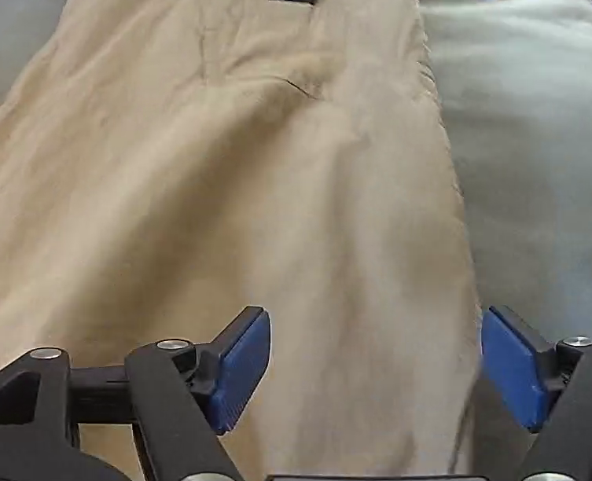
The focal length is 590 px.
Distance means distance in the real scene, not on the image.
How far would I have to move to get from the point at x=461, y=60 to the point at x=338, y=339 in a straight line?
15.2 centimetres
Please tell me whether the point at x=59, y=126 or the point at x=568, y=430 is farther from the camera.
The point at x=59, y=126
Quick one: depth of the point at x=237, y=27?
28.4 centimetres
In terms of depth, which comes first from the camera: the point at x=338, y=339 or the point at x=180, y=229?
The point at x=338, y=339
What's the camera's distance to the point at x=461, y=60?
25.9 centimetres
